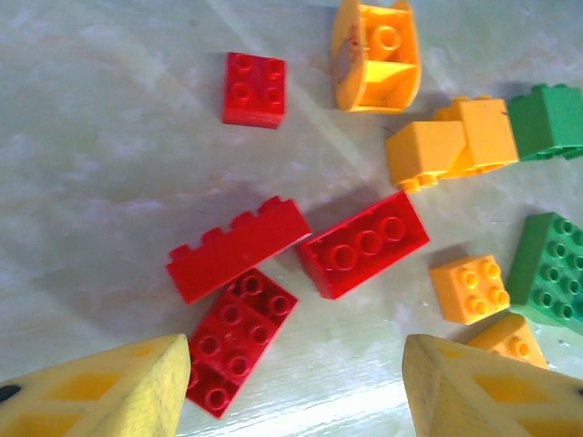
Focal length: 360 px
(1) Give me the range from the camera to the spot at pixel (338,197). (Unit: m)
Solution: approx. 0.207 m
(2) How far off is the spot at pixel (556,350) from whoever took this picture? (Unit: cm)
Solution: approx. 22.9 cm
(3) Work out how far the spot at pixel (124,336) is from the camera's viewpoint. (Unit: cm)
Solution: approx. 16.8 cm
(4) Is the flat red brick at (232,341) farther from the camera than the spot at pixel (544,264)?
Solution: no
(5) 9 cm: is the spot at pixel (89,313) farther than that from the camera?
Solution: yes
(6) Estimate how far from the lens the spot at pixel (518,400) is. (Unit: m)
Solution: approx. 0.069 m
